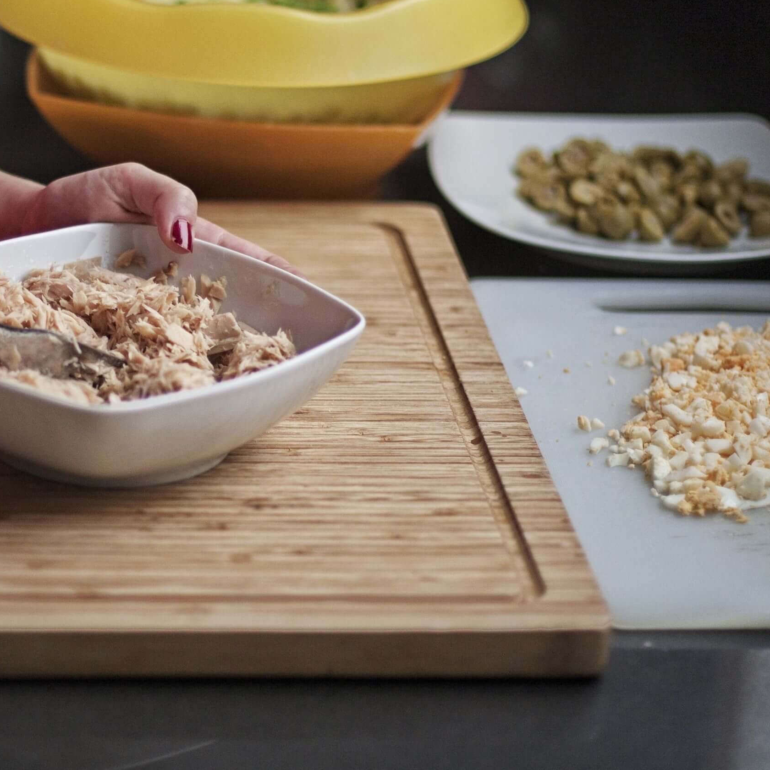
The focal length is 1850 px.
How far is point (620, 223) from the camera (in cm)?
102.9
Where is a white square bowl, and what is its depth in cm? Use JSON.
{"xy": [130, 422], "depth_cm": 70.3}
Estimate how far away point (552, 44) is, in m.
1.35
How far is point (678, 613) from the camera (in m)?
0.75
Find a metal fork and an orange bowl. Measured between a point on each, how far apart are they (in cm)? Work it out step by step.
Metal fork: pixel (19, 340), depth: about 77.9 cm
Orange bowl: pixel (233, 145), depth: about 101.5 cm
Difference in the image plane: about 14.3 cm
Depth difference = 101.5 - 77.9 = 23.6 cm
Distance = sqrt(difference in the image plane^2 + depth difference^2) = sqrt(14.3^2 + 23.6^2) = 27.6 cm
